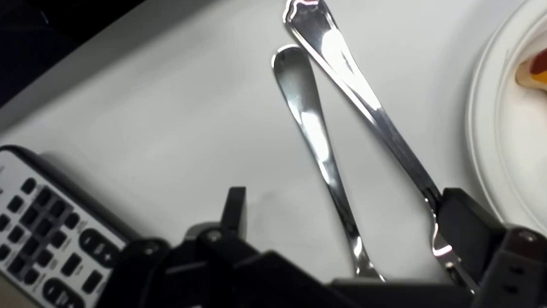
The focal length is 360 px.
The remote seen at (x=42, y=237) has a depth from the camera of 165 mm.
Of pixel (x=484, y=270) and pixel (x=364, y=55), the lower depth value goes to pixel (x=484, y=270).
The distance separating the fork seen at (x=375, y=110) and pixel (x=364, y=55) is roughly 28 mm.
